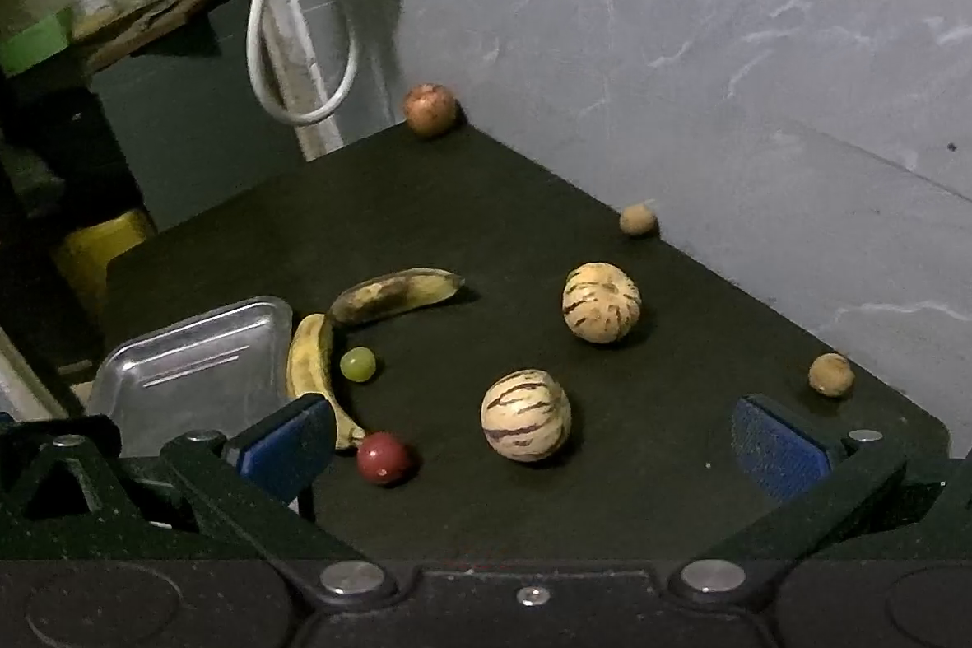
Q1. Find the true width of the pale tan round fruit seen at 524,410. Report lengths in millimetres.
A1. 51

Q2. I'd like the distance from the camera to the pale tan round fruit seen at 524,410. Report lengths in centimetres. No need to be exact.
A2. 32

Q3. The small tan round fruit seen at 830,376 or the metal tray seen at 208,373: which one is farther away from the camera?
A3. metal tray

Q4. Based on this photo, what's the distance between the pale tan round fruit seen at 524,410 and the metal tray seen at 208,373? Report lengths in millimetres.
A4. 287

